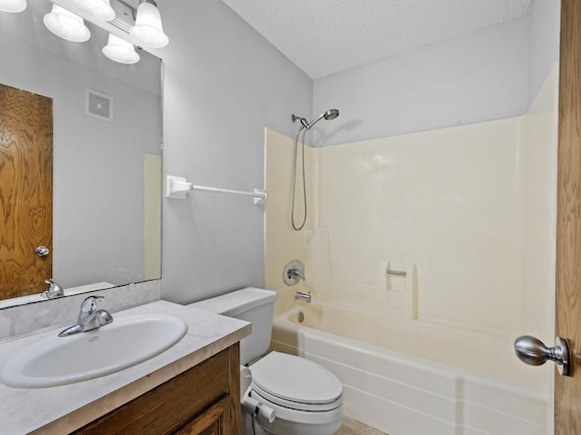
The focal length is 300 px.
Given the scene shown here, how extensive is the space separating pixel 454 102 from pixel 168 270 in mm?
2139

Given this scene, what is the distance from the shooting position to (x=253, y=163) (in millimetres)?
1940

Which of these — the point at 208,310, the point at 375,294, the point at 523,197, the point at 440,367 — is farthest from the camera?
the point at 375,294

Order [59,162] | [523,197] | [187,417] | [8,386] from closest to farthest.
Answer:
[8,386] < [187,417] < [59,162] < [523,197]

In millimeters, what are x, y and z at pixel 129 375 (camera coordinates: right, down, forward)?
(-377, 369, 677)

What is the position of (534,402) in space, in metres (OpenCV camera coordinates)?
(1.05, 0.80, 1.34)

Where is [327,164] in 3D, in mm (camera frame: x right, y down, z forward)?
(315, -452, 2574)

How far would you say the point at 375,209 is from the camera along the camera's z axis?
2.35 meters

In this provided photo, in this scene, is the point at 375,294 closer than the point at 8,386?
No

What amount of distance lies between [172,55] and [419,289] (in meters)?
2.13

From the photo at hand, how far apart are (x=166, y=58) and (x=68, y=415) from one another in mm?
1411

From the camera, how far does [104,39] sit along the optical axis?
1.16 m

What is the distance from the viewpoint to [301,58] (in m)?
2.31

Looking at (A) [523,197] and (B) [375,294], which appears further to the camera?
(B) [375,294]

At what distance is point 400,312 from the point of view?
7.22 feet

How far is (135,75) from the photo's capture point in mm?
1264

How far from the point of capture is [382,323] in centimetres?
226

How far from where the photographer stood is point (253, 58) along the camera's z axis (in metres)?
1.94

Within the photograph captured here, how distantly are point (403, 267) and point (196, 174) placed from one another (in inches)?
63.4

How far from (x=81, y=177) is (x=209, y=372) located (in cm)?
85

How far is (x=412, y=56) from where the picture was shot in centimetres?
225

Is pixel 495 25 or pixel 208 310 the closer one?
pixel 208 310

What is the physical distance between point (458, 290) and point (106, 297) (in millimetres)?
2073
